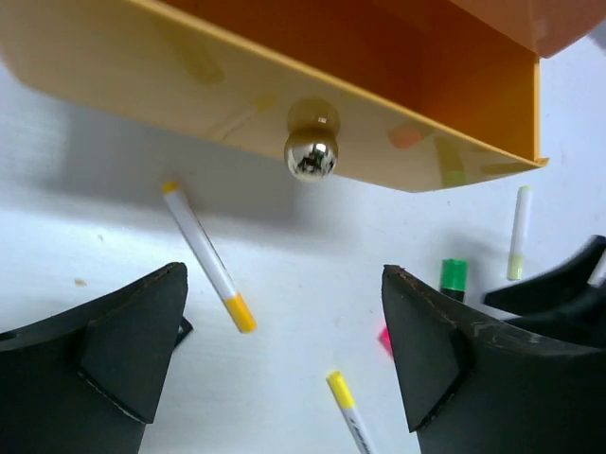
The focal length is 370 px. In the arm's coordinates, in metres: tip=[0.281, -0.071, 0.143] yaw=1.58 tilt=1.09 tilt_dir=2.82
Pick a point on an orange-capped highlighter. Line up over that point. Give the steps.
Orange-capped highlighter: at (187, 222)
Spot straight below the gripper: (190, 271)
Error right in the image ≈ -0.005 m
Error up in the image ≈ 0.034 m
Image right, in the arm's axes = (cos(yaw), sin(yaw)) = (cos(1.58), sin(1.58)) = (-0.009, 1.000)
Image up, in the arm's axes = (-sin(yaw), cos(yaw)) = (-1.000, -0.009)
Move = error right × image right + error up × image up = -0.005 × (-0.009, 1.000) + 0.034 × (-1.000, -0.009) = (-0.034, -0.005) m
Goal = tip + move = (0.281, -0.071) + (-0.034, -0.005) = (0.247, -0.076) m
Distance to move = √((-0.034)² + (-0.005)²) = 0.034 m
Lined up to begin with (within 0.02 m)? 0.034 ≥ 0.02, so no
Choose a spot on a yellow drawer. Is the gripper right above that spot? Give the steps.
Yellow drawer: at (430, 92)
Spot straight below the gripper: (190, 271)
Error right in the image ≈ 0.118 m
Error up in the image ≈ 0.116 m
Image right, in the arm's axes = (cos(yaw), sin(yaw)) = (cos(1.58), sin(1.58)) = (-0.009, 1.000)
Image up, in the arm's axes = (-sin(yaw), cos(yaw)) = (-1.000, -0.009)
Move = error right × image right + error up × image up = 0.118 × (-0.009, 1.000) + 0.116 × (-1.000, -0.009) = (-0.117, 0.117) m
Goal = tip + move = (0.281, -0.071) + (-0.117, 0.117) = (0.164, 0.046) m
Distance to move = √((-0.117)² + 0.117²) = 0.165 m
Lined up (within 0.02 m)? 0.165 ≥ 0.02, so no
